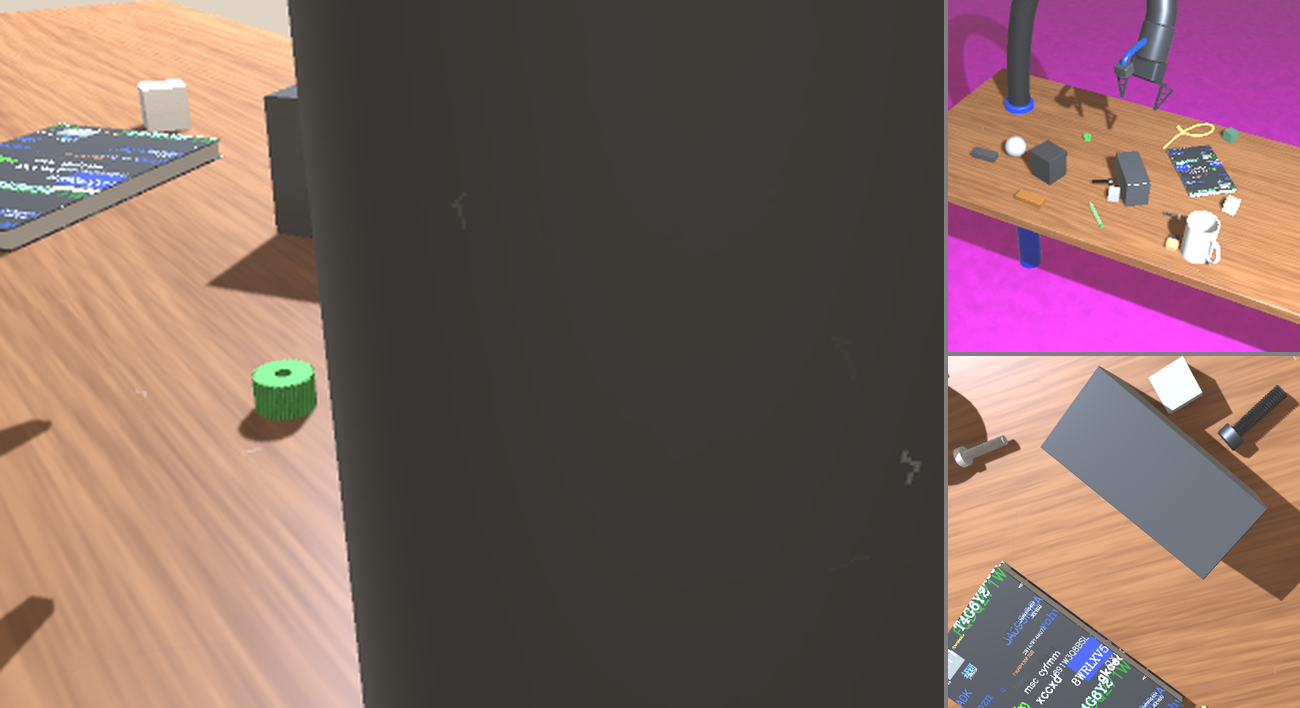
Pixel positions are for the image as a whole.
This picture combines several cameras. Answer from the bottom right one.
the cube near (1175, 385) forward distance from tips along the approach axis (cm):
23.1
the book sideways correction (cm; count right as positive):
-10.3
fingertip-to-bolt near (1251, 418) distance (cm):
24.5
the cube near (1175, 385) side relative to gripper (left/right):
right
